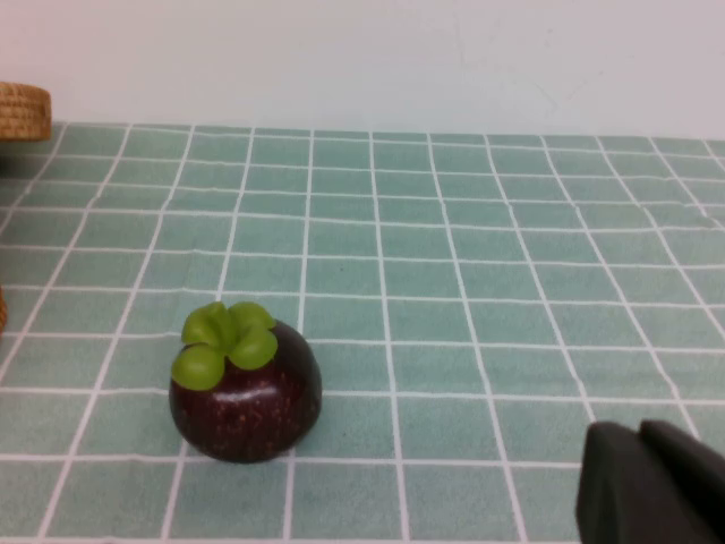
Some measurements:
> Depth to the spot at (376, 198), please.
20.5 inches
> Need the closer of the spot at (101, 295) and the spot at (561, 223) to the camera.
the spot at (101, 295)
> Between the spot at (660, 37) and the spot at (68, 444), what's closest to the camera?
the spot at (68, 444)
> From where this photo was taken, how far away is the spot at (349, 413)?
13.8 inches
